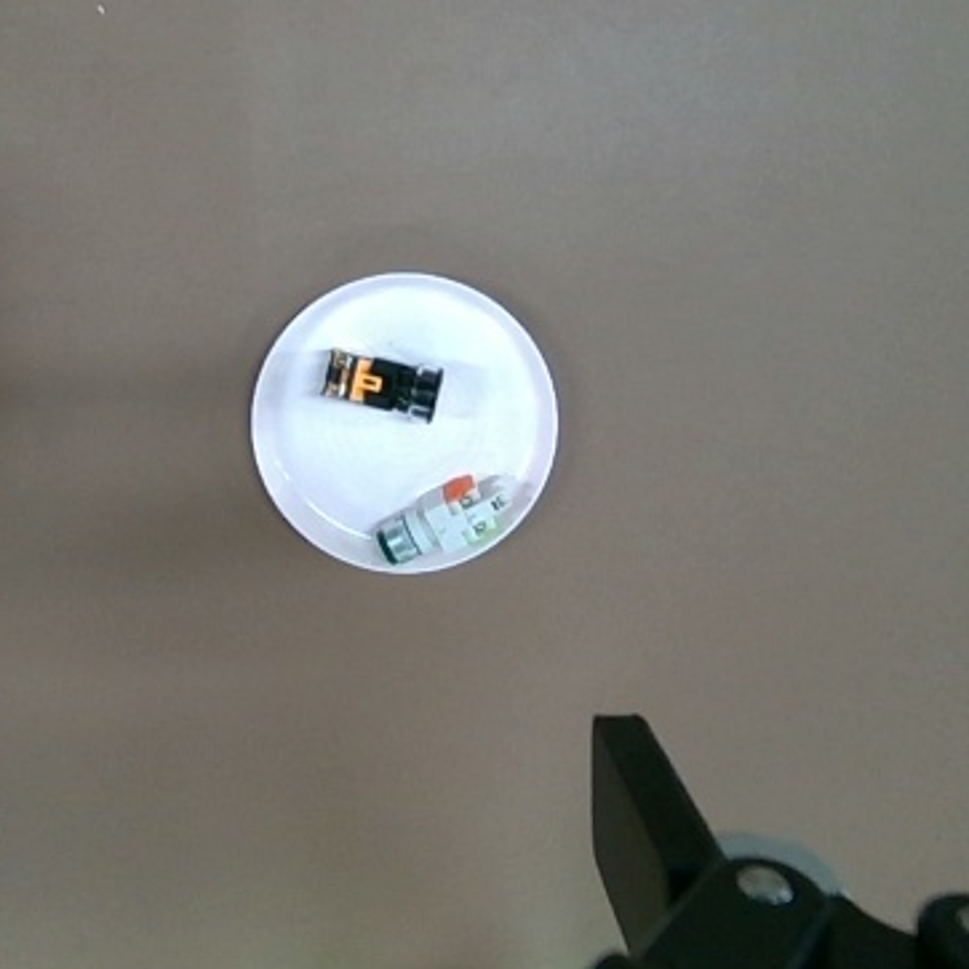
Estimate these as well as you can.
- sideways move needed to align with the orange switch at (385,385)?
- My estimate is 1.3 inches to the right.
